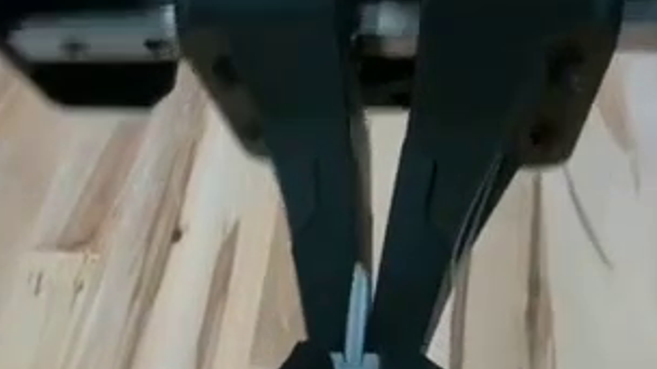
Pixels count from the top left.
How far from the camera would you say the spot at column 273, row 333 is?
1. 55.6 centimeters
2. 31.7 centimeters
2
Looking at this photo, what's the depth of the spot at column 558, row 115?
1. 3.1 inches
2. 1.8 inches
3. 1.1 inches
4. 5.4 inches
4
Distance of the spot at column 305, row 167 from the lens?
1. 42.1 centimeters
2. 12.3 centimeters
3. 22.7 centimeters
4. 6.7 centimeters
2
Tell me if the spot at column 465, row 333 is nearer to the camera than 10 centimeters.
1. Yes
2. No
2
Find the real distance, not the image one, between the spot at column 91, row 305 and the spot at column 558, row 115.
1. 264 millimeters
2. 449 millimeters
1
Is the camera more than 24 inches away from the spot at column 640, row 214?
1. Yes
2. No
2
